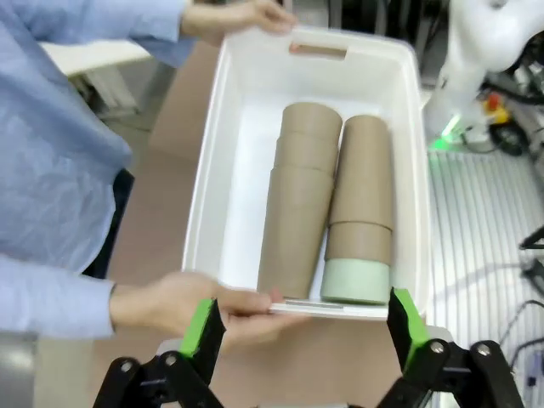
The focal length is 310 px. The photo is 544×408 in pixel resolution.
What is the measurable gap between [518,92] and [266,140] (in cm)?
92.9

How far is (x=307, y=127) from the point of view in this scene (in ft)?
1.245

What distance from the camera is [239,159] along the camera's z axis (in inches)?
17.65

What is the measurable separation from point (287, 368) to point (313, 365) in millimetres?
41

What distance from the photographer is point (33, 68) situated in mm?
321

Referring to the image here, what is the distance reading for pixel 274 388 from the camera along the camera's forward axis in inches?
17.15

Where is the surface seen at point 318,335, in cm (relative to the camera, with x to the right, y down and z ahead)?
(7.5, 20.5, 47.0)

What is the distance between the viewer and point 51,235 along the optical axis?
0.436 meters

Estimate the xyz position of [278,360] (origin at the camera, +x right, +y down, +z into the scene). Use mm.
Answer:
(10, 244, 457)

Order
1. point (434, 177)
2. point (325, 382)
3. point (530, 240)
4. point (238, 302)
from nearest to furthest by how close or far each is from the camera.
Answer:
point (238, 302), point (325, 382), point (530, 240), point (434, 177)

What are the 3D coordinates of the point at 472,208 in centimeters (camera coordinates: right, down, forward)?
(51.8, -0.2, 68.4)

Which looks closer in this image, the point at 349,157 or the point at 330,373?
the point at 349,157

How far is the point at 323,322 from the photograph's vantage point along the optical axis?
18.84 inches

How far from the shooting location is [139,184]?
64.1cm

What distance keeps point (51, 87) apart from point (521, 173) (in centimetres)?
115.2

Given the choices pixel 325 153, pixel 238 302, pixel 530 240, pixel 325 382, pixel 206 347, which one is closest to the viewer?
pixel 206 347

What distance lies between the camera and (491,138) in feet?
2.489

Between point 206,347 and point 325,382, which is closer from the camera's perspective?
point 206,347

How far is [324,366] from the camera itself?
1.462 feet

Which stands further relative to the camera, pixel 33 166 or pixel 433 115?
pixel 433 115

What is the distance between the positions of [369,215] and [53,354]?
6.164 feet

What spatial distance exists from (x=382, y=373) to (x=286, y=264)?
0.275 metres

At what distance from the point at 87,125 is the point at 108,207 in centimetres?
18.9
